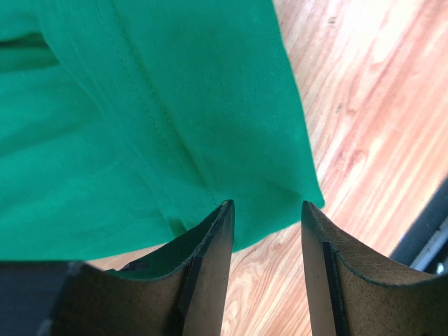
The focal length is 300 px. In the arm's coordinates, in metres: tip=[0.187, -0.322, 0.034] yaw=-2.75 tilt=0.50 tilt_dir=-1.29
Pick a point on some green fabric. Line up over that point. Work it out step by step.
Green fabric: pixel (135, 118)
Going straight down, the gripper lands at: (265, 192)
Offset right in the picture ≈ -0.063 m
Offset up in the picture ≈ 0.042 m
Picture right, in the arm's axes = (cos(yaw), sin(yaw)) = (cos(-2.75), sin(-2.75)) = (-0.924, -0.382)
Picture up, in the arm's axes = (-sin(yaw), cos(yaw)) = (0.382, -0.924)
Move = offset right × picture right + offset up × picture up = -0.063 × (-0.924, -0.382) + 0.042 × (0.382, -0.924) = (0.074, -0.015) m
New position = tip + move = (0.187, -0.322) + (0.074, -0.015) = (0.261, -0.337) m
Distance to move = √(0.074² + (-0.015)²) = 0.076 m
Lined up before moving (within 0.02 m)? 0.076 ≥ 0.02, so no
